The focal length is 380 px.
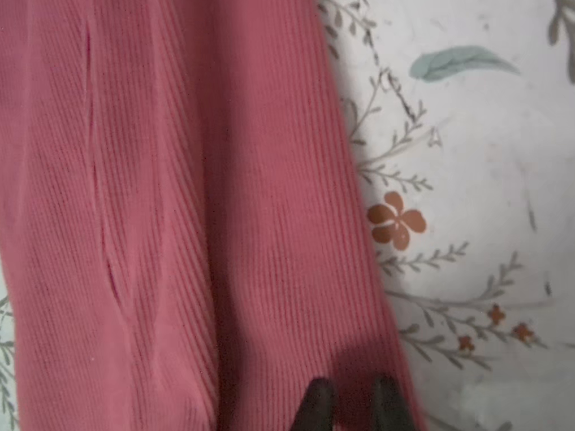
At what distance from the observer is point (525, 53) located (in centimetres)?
7.5

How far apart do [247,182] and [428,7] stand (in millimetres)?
66

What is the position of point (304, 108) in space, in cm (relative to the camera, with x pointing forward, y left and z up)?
(10.1, -0.5, 2.7)

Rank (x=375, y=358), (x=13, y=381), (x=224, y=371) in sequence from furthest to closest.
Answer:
(x=13, y=381), (x=224, y=371), (x=375, y=358)

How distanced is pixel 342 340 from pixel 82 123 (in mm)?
112

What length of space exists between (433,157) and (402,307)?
0.037 metres

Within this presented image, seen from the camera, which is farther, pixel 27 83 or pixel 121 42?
pixel 27 83

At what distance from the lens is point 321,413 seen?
83mm

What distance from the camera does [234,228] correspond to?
11.7 cm

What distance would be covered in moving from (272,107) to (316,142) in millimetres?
17

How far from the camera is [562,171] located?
0.074 meters

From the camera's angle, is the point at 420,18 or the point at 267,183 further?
the point at 267,183

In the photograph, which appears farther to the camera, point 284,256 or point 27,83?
point 27,83

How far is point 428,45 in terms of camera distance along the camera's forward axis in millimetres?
87

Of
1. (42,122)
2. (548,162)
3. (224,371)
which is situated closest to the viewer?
(548,162)

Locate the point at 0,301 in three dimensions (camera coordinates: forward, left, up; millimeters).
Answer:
(196, 124, -35)

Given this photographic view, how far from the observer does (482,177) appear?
0.083 m

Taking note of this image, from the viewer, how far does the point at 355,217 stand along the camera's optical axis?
98 mm

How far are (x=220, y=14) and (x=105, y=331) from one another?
10.7cm

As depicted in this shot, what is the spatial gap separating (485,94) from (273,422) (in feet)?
0.332

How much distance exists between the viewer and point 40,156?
0.517 ft

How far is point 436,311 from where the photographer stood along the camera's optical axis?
9.1cm

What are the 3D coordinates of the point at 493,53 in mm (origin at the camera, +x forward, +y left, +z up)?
(79, -48, 35)
